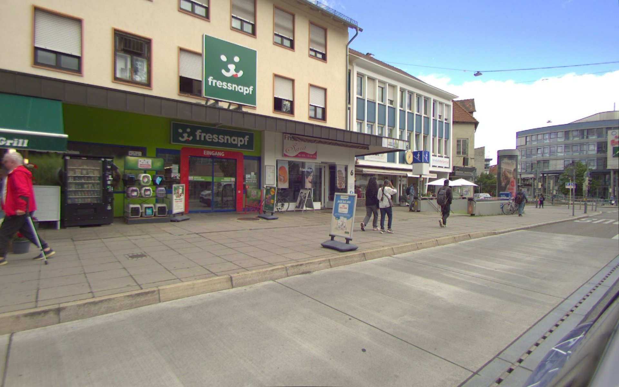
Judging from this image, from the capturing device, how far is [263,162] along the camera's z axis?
13979 mm

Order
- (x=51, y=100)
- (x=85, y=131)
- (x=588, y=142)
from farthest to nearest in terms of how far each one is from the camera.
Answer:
(x=588, y=142), (x=85, y=131), (x=51, y=100)

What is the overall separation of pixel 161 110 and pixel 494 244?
10.1 metres

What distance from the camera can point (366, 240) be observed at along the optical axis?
7.90m

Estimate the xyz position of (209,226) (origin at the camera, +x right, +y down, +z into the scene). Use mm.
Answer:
(-2799, 1027, 9320)

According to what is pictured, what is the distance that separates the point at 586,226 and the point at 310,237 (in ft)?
43.3

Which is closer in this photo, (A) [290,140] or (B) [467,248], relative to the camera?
(B) [467,248]

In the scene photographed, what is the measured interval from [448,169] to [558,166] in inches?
2710

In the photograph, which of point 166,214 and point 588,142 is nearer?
point 166,214

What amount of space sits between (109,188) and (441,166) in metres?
26.4

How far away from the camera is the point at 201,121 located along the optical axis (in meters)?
12.3

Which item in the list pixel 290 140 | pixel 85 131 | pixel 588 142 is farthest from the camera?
pixel 588 142

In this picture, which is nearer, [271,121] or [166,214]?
[166,214]

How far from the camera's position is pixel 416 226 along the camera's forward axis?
1096cm

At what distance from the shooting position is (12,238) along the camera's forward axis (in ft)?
16.7

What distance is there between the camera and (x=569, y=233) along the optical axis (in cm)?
1152

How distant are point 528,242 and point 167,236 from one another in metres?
9.92

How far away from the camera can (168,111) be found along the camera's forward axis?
964 cm

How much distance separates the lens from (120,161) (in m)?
10.7

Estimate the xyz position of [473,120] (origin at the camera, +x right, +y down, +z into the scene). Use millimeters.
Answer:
(17768, -7016, 33840)

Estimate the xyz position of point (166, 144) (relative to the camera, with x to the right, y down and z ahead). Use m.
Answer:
(-5.04, -1.57, 11.62)

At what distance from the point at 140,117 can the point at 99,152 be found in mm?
1742

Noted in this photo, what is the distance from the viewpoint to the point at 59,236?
24.6ft
